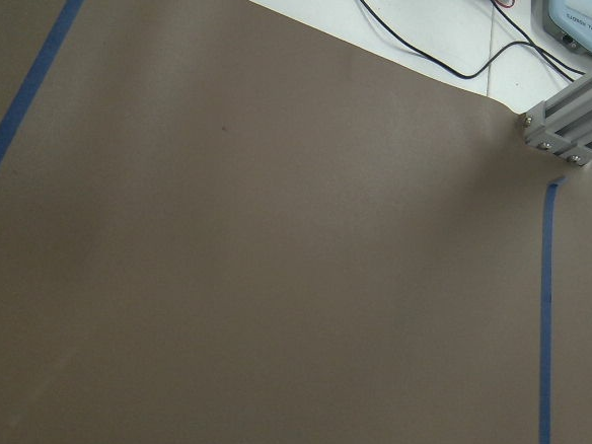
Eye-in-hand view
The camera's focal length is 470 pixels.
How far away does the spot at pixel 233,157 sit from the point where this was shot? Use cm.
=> Approx. 32.4 cm
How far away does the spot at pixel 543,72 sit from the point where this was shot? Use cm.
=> Approx. 61.7 cm
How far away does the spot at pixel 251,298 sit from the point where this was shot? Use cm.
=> Approx. 29.7 cm
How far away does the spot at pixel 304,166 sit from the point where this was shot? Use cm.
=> Approx. 33.9 cm
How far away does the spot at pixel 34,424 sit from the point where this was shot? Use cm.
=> Approx. 24.2 cm
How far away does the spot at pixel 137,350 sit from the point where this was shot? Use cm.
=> Approx. 26.7 cm
